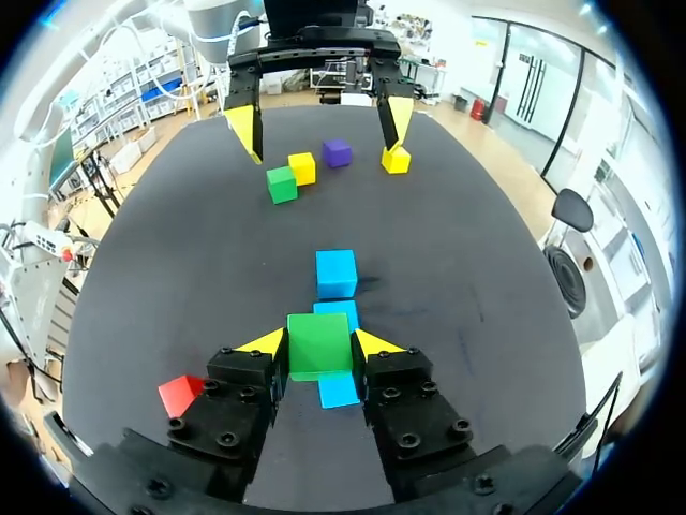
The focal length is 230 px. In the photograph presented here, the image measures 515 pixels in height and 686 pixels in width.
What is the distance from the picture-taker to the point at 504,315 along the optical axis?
0.176 m

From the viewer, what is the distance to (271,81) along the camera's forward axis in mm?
2938

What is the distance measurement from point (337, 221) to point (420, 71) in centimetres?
456.3

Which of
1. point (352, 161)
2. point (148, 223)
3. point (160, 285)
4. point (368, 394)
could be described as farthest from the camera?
point (352, 161)

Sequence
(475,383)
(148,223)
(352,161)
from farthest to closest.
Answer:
(352,161)
(148,223)
(475,383)

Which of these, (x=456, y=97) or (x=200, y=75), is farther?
(x=456, y=97)

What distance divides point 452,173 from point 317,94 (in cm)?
346.7

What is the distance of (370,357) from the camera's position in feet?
0.246

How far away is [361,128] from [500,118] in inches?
178.69

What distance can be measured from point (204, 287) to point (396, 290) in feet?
0.591

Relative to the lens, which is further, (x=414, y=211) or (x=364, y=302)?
(x=414, y=211)

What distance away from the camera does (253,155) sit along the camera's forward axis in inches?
5.04

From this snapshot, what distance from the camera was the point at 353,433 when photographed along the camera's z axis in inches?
4.82

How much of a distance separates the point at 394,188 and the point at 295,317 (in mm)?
240

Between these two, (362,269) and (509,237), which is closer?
(362,269)

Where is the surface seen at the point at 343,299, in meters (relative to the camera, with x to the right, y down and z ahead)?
(0.013, 0.043, 0.190)

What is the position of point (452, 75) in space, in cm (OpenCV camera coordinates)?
(250.5, -350.0, 301.0)

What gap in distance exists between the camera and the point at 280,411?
132mm

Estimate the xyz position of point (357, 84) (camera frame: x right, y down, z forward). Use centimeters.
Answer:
(31.2, -176.3, 193.1)

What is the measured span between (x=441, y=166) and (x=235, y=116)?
1.101 ft

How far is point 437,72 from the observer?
9.574 ft

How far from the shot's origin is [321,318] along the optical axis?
0.105 m

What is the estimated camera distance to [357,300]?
0.191 meters
